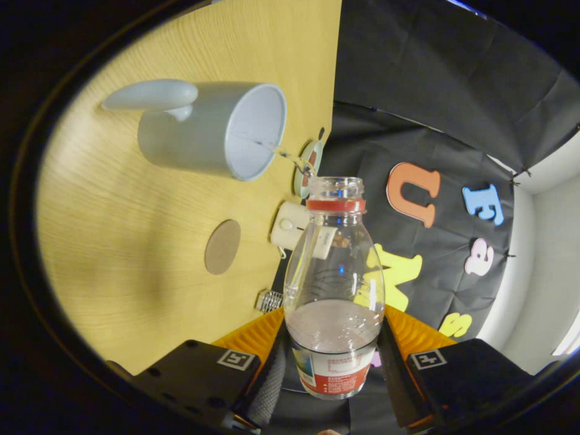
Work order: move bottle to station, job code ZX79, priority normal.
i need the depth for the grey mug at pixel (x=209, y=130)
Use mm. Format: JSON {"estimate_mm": 81}
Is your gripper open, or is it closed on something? It is closed around a clear plastic bottle.
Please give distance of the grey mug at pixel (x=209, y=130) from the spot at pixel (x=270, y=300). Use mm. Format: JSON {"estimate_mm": 591}
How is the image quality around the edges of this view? Dark, with strong fisheye distortion
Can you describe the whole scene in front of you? My gripper's orange fingers are holding a clear bottle with a red ring at its neck, near a light wooden table that appears turned on its side in the view. A grey mug and a round brown disc are on the table, along with a few smaller items near its edge. Behind it, colorful letters are attached to a black covering.
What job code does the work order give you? ZX79
